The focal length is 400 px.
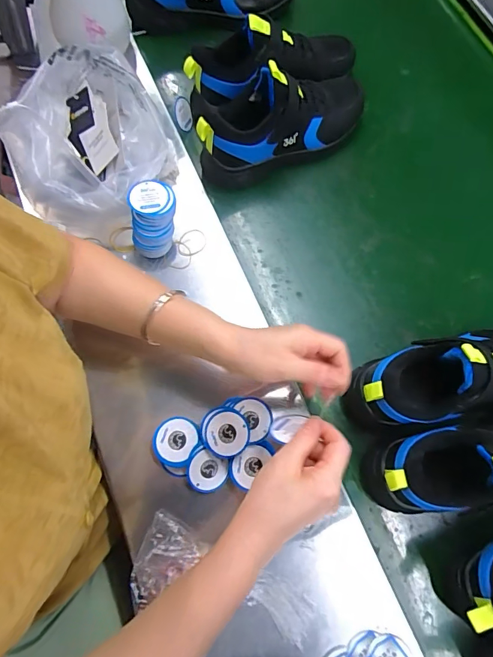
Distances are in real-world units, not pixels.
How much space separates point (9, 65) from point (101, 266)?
0.446m

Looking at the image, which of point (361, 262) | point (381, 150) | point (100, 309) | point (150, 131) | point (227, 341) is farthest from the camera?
point (381, 150)

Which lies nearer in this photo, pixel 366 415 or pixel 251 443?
pixel 251 443

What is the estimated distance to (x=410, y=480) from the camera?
38.7cm

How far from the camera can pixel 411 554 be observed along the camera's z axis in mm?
476

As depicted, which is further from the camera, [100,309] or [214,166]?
[214,166]

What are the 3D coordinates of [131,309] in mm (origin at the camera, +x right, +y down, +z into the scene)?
(-117, -19, 412)

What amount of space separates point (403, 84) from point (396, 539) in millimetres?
693

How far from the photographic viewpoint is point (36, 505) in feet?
1.011

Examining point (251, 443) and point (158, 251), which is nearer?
point (251, 443)

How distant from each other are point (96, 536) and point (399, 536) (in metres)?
0.354

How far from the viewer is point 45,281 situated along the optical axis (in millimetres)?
356

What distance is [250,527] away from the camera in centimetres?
32.4

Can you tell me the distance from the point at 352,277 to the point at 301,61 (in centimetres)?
33.2

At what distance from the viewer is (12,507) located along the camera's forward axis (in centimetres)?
29.5

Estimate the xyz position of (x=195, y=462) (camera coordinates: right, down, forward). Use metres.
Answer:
(-0.056, 0.146, 0.448)

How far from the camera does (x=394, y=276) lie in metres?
0.560

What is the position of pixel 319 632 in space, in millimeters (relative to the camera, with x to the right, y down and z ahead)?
(74, 308, 422)

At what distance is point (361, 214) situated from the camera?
589 mm

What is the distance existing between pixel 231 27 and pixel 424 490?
74.6cm

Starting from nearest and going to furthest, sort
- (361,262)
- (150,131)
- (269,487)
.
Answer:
1. (269,487)
2. (150,131)
3. (361,262)

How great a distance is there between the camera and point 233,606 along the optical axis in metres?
0.306

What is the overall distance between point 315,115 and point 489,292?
351mm
